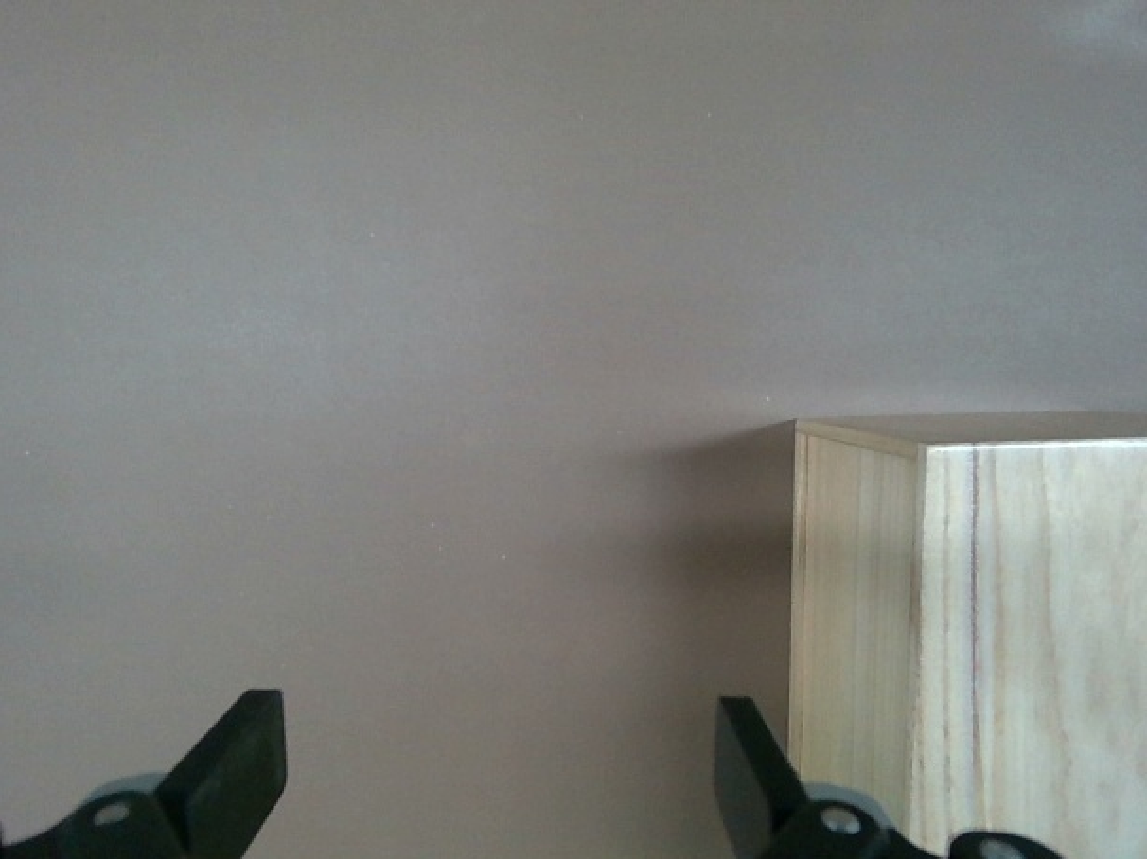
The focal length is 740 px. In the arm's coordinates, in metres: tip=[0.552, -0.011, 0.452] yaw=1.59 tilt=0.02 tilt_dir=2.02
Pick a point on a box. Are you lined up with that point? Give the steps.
Box: at (996, 642)
Where the gripper would land: (527, 492)
Error right in the picture ~ 0.274 m
Error up in the picture ~ -0.068 m
Picture right, in the arm's axes = (cos(yaw), sin(yaw)) = (cos(1.59), sin(1.59)) = (-0.019, 1.000)
Picture up, in the arm's axes = (-sin(yaw), cos(yaw)) = (-1.000, -0.019)
Move = error right * picture right + error up * picture up = 0.274 * (-0.019, 1.000) + (-0.068) * (-1.000, -0.019) = (0.063, 0.275) m
New position = tip + move = (0.552, -0.011) + (0.063, 0.275) = (0.615, 0.264) m
Length of the move = sqrt(0.063**2 + 0.275**2) = 0.282 m
Lined up (within 0.02 m)? 0.282 >= 0.02, so no
